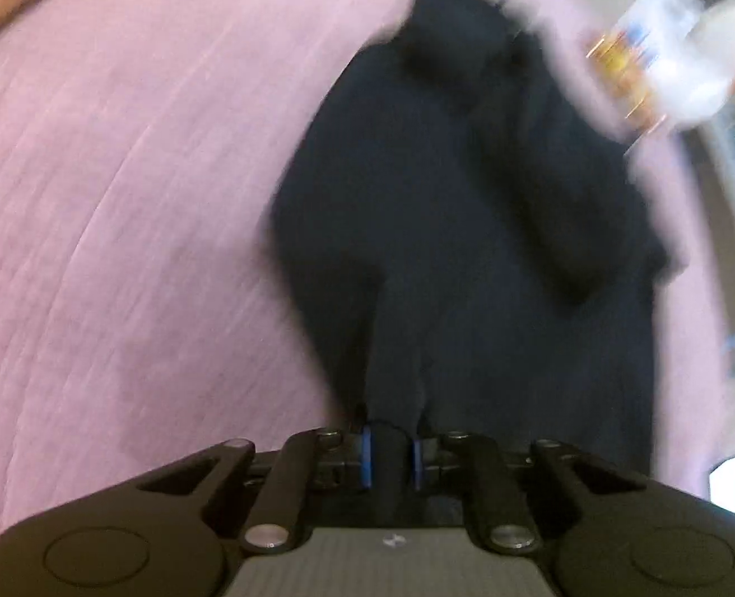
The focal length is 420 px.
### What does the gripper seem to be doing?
It seems to be handling a piece of cloth, perhaps picking it up or folding it.

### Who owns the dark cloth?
The photo can't show who owns the dark cloth.

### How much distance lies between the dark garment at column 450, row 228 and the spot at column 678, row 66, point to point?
118.3 cm.

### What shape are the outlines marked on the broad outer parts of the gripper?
Oval

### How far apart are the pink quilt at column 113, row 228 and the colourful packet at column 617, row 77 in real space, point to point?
88.9 cm.

